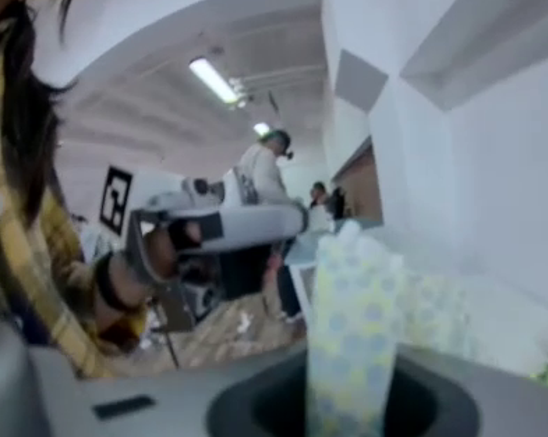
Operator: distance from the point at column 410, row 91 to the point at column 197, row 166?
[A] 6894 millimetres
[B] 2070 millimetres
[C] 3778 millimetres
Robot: A
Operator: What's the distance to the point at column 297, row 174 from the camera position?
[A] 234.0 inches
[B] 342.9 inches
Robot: A
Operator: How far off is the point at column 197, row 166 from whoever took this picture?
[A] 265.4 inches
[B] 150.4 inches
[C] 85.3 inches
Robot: A
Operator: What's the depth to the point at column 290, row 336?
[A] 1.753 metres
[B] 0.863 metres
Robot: A
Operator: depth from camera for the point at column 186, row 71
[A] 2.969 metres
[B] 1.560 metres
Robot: A
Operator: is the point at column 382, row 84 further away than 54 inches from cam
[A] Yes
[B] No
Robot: B
